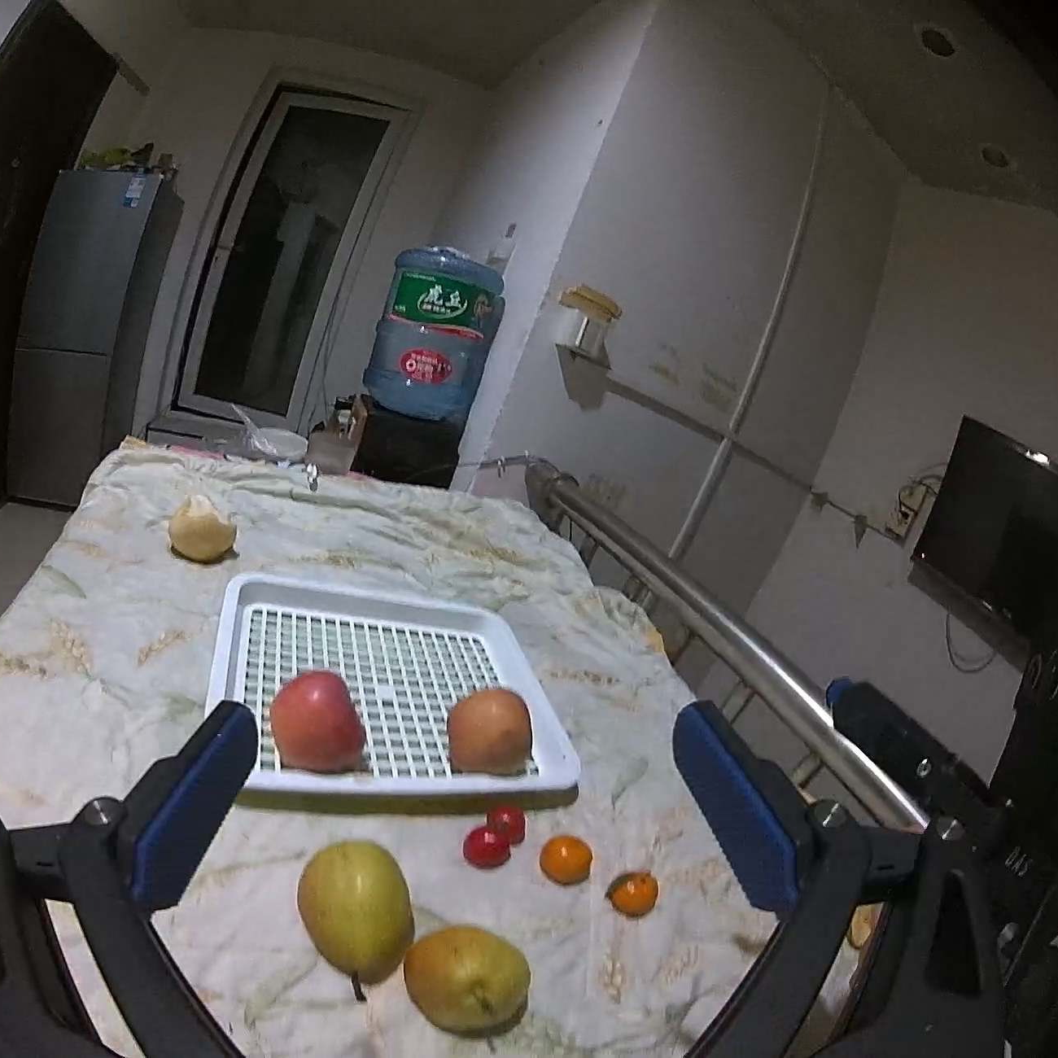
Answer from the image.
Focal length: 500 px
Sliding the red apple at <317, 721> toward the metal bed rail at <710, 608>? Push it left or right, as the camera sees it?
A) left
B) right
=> B) right
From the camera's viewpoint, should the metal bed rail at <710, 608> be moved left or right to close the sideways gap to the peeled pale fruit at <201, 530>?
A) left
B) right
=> A) left
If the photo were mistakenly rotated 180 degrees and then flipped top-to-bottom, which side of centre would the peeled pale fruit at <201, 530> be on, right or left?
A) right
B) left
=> A) right
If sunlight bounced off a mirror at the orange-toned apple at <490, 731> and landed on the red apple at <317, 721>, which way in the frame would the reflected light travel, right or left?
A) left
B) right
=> A) left
